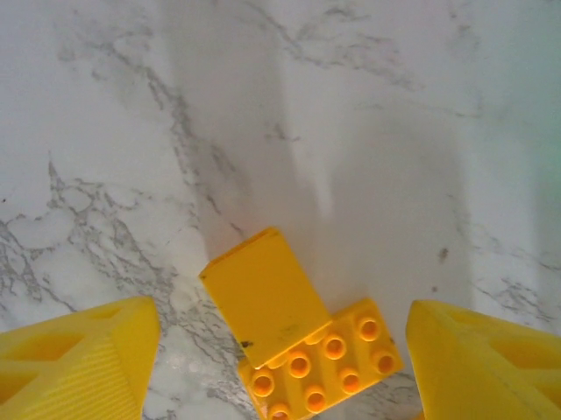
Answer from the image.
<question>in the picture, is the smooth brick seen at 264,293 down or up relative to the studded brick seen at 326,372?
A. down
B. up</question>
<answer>B. up</answer>
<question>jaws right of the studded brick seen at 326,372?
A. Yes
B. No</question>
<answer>B. No</answer>
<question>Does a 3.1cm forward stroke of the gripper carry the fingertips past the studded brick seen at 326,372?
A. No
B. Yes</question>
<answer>B. Yes</answer>
